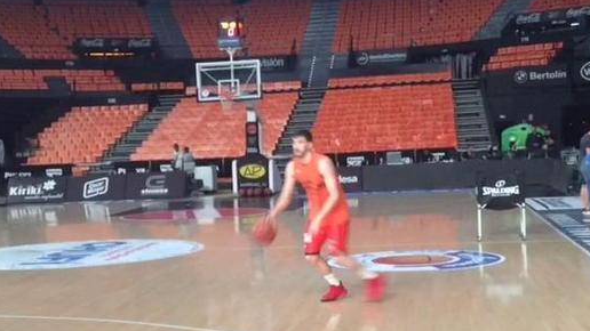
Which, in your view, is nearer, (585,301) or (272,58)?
(585,301)

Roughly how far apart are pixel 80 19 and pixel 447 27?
16.1 metres

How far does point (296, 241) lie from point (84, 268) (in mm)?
3544

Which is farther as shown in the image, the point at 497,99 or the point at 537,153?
the point at 497,99

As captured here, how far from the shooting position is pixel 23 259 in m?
11.5

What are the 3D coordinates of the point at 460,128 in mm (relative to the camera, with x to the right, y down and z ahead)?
(5569, -1244, 28301)

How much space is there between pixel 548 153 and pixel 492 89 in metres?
5.08

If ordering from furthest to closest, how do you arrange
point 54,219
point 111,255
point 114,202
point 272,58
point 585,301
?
point 272,58, point 114,202, point 54,219, point 111,255, point 585,301

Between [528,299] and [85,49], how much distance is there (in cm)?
3020

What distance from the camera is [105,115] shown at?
103 feet

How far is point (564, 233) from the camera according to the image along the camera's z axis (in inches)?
488

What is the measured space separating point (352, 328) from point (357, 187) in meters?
18.2

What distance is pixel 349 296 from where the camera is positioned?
311 inches

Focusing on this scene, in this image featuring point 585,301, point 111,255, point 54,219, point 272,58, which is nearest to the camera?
point 585,301

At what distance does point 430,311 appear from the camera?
7.05m

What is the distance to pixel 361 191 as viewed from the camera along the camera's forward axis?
24501mm

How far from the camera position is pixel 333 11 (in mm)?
38487

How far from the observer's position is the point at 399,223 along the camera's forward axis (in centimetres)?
1469

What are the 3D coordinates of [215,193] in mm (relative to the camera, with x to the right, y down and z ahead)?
(-2535, 893, 26248)

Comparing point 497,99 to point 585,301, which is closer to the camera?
point 585,301

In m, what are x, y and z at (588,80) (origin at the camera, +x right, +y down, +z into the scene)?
(9.23, -2.67, 26.64)

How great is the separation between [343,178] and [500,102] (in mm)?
7490

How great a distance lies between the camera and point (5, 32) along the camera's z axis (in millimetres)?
34859
